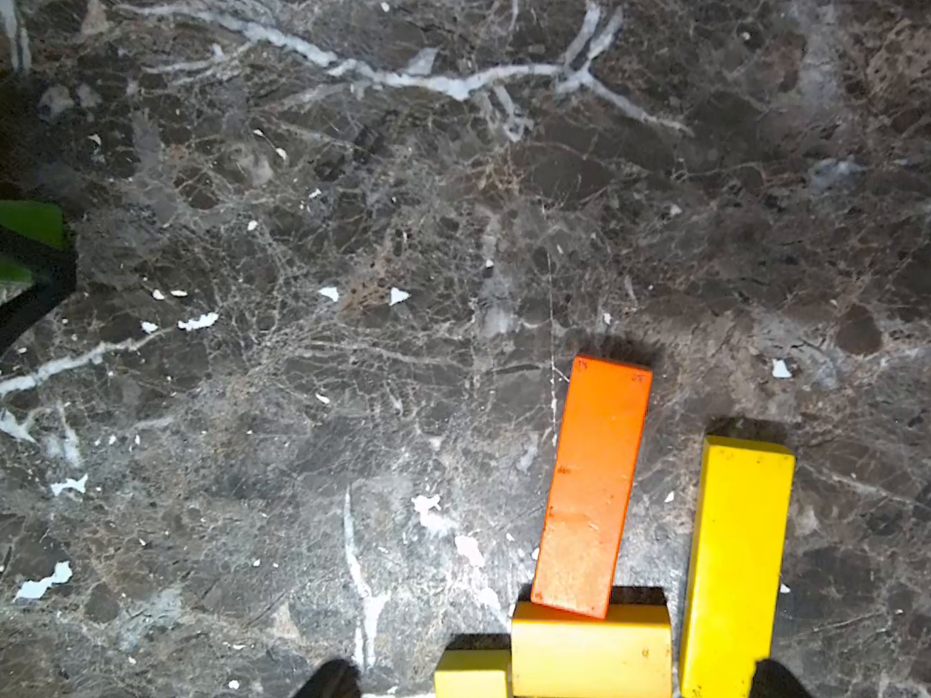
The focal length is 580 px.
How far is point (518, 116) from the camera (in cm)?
21.9
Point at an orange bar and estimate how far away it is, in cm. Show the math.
Position in the image: (608, 393)
Edges: (567, 610), (614, 363)
Apparent size = √((614 − 567)² + (610 − 363)²) = 251 px
True size ≈ 8.8 cm
Depth = focal length × true size / apparent size = 580 × 8.8 / 251 = 20.3 cm
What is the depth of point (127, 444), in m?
0.246
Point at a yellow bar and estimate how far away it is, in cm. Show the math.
Position in the image: (745, 488)
Edges: (690, 568), (778, 579)
Apparent size = √((778 − 690)² + (579 − 568)²) = 89 px
True size ≈ 3.1 cm
Depth = focal length × true size / apparent size = 580 × 3.1 / 89 = 20.2 cm
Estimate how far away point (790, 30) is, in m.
0.206
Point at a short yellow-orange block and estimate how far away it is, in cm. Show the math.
Position in the image: (591, 659)
Edges: (512, 647), (671, 654)
Apparent size = √((671 − 512)² + (654 − 647)²) = 159 px
True size ≈ 5.9 cm
Depth = focal length × true size / apparent size = 580 × 5.9 / 159 = 21.5 cm
